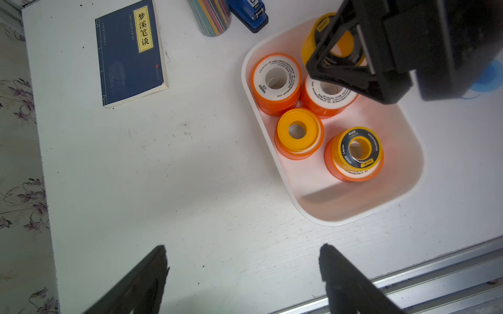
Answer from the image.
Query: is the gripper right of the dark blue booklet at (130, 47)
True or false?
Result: True
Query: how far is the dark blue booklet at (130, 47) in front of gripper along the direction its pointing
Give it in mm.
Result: 331 millimeters
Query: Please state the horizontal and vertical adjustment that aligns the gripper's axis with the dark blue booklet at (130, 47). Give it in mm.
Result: 230 millimeters left and 108 millimeters up
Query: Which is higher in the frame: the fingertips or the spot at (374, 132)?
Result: The spot at (374, 132)
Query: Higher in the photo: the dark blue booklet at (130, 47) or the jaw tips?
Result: The dark blue booklet at (130, 47)
